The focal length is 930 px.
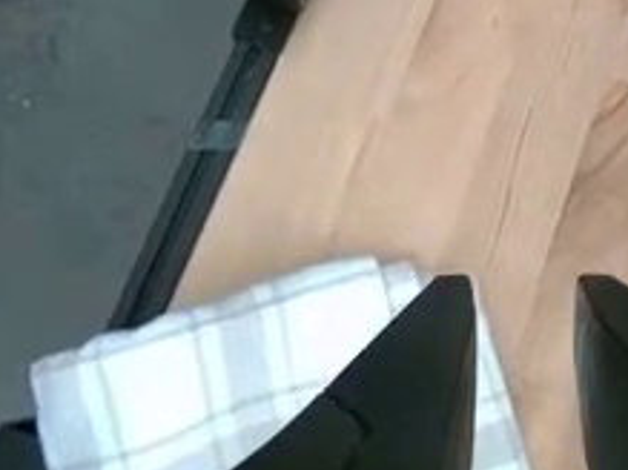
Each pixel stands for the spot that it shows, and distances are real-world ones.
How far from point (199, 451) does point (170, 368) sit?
3.4 centimetres

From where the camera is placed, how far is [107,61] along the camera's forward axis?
1.303 m

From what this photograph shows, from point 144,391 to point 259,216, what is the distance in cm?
9.4

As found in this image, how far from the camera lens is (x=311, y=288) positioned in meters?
0.395

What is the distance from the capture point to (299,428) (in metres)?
0.071

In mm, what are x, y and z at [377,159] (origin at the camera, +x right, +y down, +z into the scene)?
(30, -35, 430)

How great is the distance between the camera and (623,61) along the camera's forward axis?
0.438 meters

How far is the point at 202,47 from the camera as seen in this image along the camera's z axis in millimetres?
1304

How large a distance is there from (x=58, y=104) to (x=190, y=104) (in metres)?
0.172

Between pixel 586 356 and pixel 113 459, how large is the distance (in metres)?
0.293

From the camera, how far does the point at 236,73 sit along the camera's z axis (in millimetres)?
432

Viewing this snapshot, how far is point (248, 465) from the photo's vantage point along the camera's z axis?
68mm

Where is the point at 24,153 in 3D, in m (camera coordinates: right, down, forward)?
(-0.374, -0.111, 1.287)

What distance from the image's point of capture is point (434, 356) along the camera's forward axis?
0.083 metres

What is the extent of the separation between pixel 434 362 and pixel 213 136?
0.356 m

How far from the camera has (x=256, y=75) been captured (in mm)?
432

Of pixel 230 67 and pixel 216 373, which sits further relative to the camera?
pixel 230 67

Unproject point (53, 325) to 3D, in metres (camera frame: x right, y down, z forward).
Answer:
(-0.324, 0.111, 1.256)

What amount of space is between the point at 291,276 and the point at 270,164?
0.059 metres
